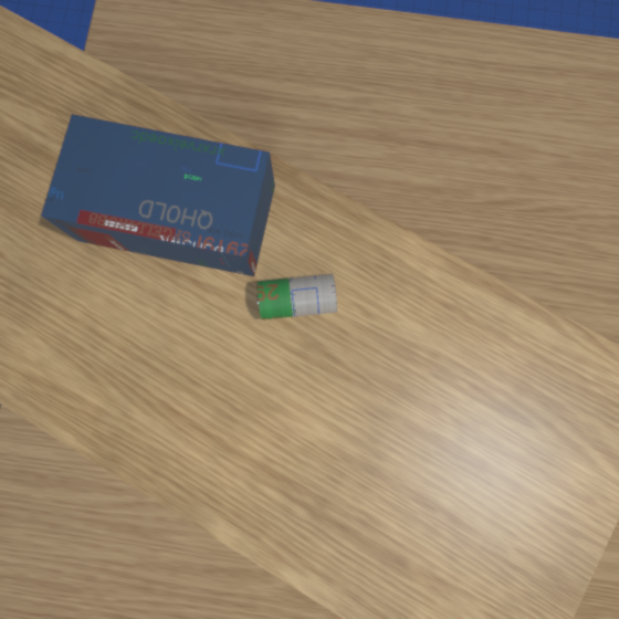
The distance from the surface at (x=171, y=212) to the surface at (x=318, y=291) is 4.0 inches.
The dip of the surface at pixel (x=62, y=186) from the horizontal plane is 0°.
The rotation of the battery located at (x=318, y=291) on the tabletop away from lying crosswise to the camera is 6°.
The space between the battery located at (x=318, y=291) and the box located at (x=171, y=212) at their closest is 0.3 inches.
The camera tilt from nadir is 10°.
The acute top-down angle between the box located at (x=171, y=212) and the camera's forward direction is 79°.
